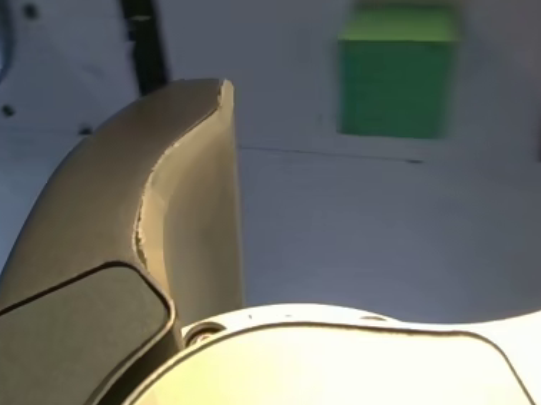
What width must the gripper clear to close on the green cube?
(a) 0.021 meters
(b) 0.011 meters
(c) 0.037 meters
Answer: (c)
